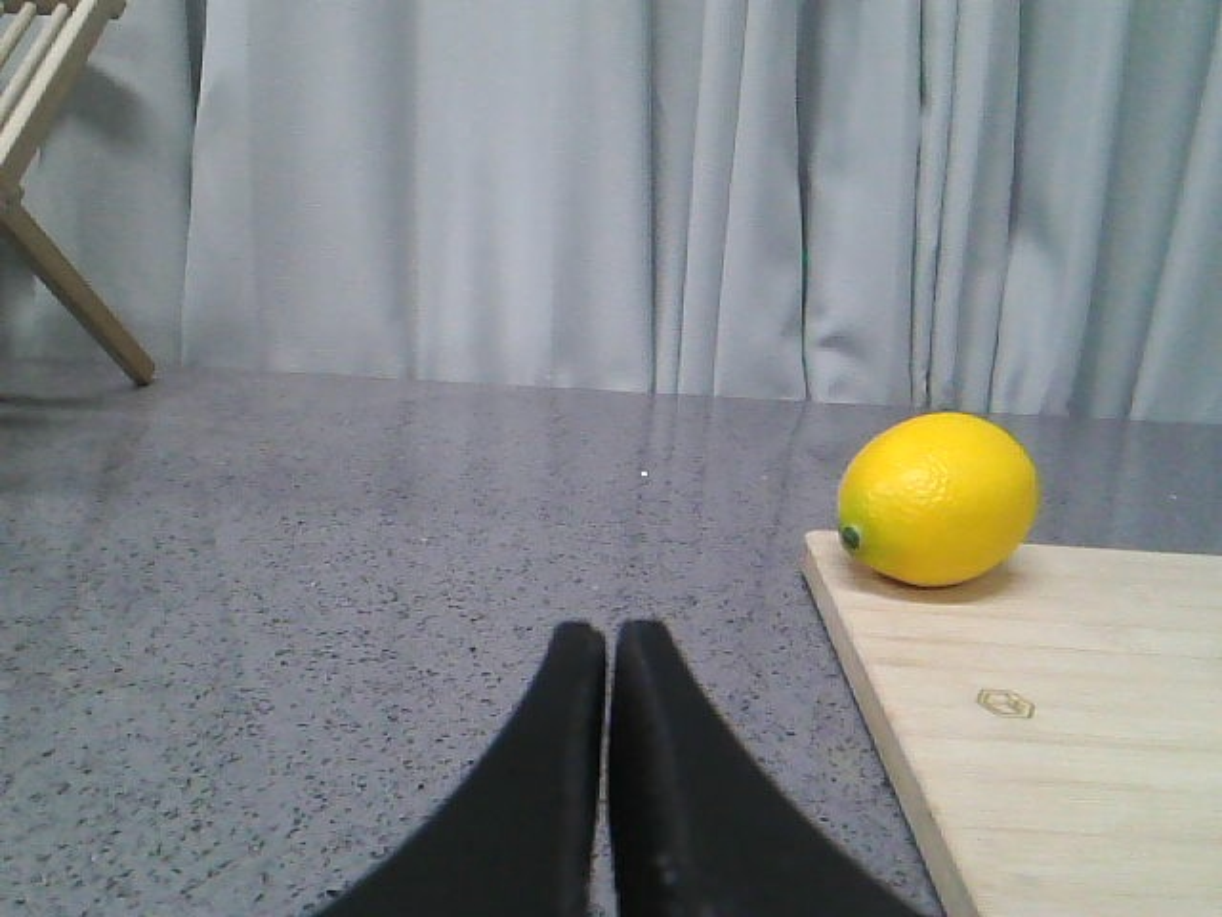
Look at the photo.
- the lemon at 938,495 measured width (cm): 7.8
